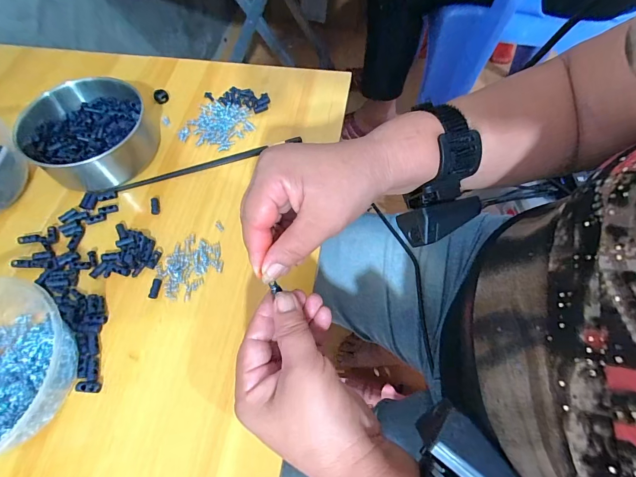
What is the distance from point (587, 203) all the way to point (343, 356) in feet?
2.016

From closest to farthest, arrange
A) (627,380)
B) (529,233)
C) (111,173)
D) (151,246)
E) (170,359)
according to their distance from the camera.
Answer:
1. (627,380)
2. (529,233)
3. (170,359)
4. (151,246)
5. (111,173)

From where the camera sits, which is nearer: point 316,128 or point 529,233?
point 529,233

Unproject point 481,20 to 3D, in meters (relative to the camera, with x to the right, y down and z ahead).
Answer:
(0.301, -0.401, 0.629)

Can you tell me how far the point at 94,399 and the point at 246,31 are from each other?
0.898 metres

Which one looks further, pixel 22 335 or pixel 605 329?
pixel 22 335

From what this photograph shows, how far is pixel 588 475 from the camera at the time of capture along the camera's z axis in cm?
16.7

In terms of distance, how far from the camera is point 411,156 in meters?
0.234

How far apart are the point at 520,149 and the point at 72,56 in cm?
56.7

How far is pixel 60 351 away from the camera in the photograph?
27.9 cm

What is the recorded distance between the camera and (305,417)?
18.9 cm

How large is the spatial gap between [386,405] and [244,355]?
229 mm

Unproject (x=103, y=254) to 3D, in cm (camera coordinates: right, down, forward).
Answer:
(-21.0, 1.6, 33.5)

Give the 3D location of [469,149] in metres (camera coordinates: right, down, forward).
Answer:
(0.109, -0.064, 0.245)

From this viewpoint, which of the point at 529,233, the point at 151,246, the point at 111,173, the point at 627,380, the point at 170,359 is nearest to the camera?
the point at 627,380

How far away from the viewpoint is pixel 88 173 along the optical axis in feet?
1.222

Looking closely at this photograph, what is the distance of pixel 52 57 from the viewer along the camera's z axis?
45.8cm

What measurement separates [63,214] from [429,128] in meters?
0.365

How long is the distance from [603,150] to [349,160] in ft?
0.633

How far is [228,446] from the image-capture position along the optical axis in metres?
0.263

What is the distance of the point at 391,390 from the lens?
2.256 ft

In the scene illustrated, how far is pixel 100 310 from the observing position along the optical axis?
0.310m
